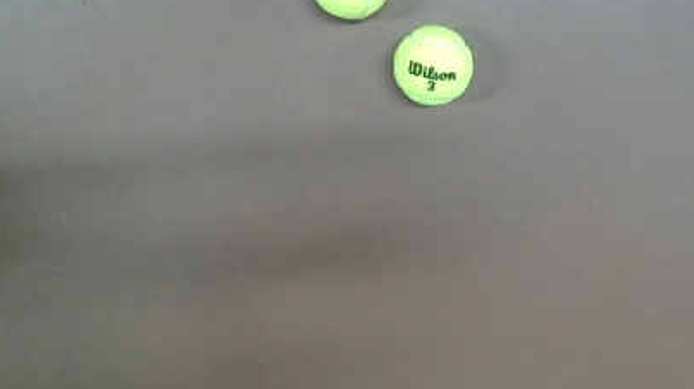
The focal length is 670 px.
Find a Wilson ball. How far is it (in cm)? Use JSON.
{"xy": [433, 67], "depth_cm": 54.8}
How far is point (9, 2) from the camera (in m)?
0.593
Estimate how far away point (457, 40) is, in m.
0.555
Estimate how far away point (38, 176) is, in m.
0.629
